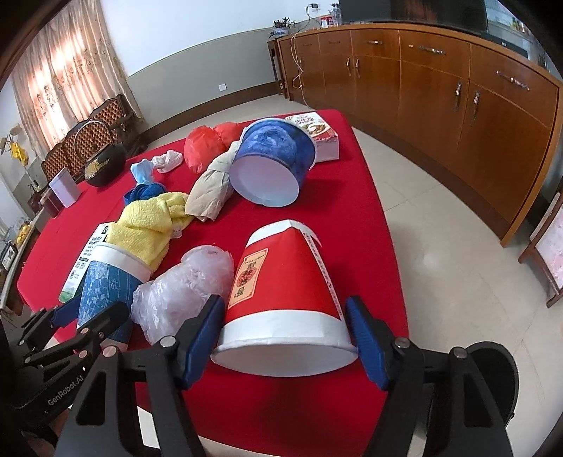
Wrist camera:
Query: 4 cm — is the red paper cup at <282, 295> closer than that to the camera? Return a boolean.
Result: False
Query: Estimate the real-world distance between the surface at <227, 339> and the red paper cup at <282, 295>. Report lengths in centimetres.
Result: 3
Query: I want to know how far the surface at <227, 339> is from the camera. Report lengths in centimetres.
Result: 9
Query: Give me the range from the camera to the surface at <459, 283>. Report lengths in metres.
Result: 0.54
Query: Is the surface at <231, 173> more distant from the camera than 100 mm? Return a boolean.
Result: True
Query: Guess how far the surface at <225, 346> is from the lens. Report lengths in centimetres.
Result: 8
